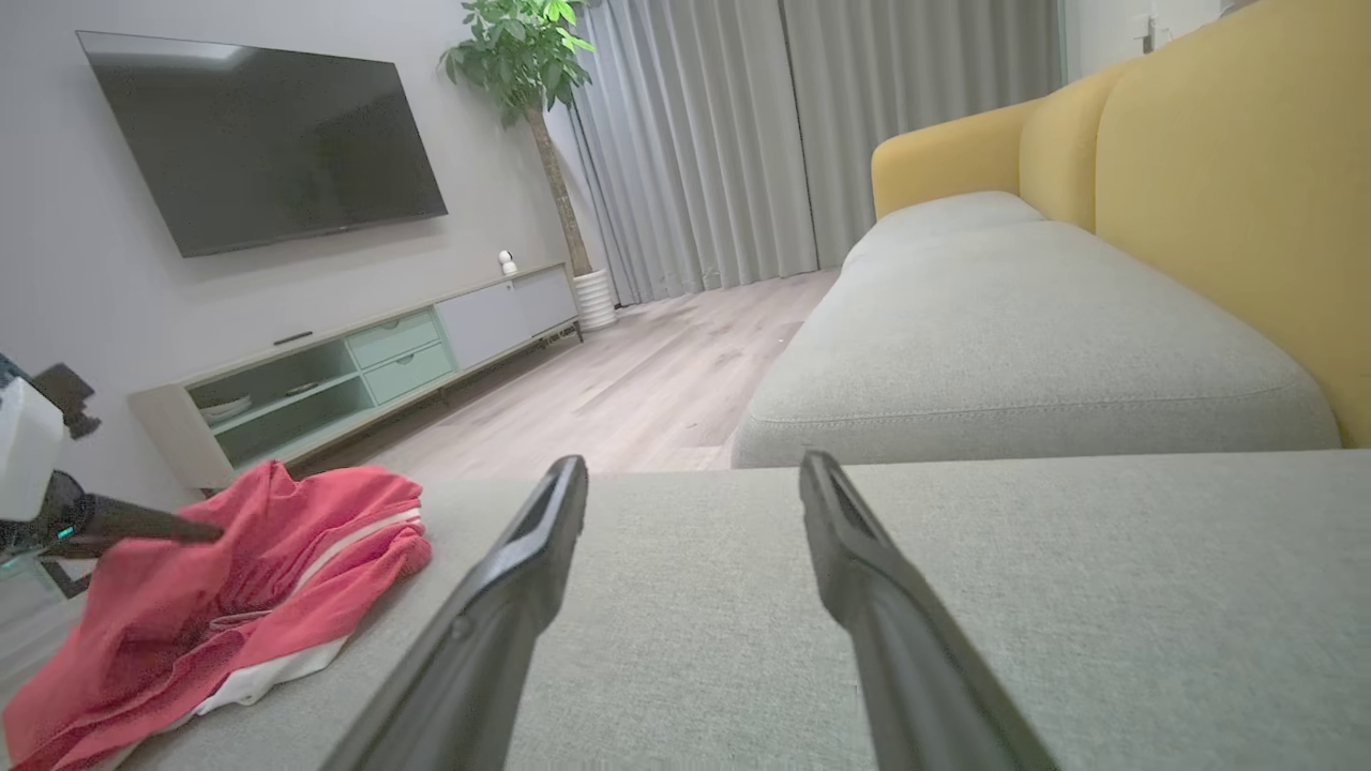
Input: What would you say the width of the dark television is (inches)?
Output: 29.2 in
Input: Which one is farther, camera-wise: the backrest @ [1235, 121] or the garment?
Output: The backrest
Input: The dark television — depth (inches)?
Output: 78.3 in
